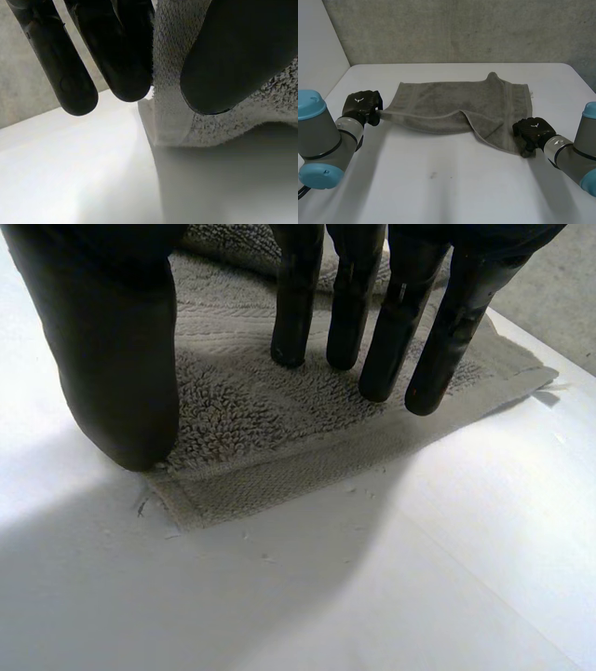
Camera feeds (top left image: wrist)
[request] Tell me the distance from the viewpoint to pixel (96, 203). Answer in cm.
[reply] ~29.5 cm
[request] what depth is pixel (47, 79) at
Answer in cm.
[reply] ~63.7 cm
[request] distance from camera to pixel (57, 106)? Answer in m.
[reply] ~0.655 m
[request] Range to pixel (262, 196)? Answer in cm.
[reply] ~22.7 cm
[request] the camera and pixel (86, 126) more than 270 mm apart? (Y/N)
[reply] Y
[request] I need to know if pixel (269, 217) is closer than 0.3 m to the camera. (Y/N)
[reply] Y
